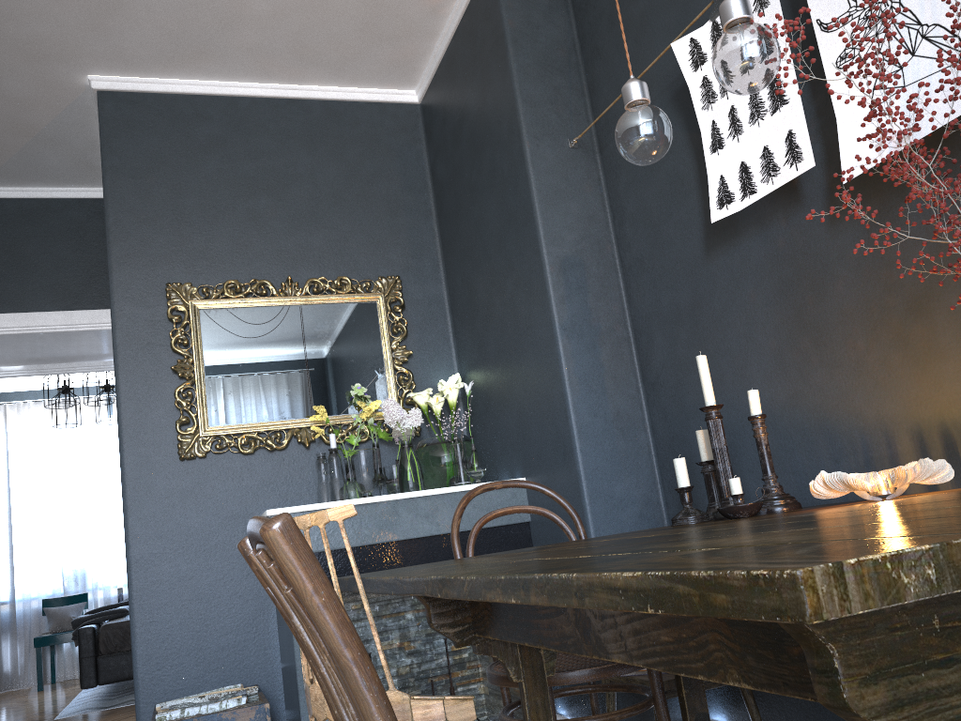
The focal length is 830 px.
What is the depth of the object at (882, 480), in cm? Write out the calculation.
Edges: (810, 490), (954, 473)
True span ≈ 27.9 cm
Span in pixels = √((954 - 810)² + (490 - 473)²) = 145 px
Depth = focal length · true span / span in pixels = 830 · 27.9 / 145 = 159.7 cm
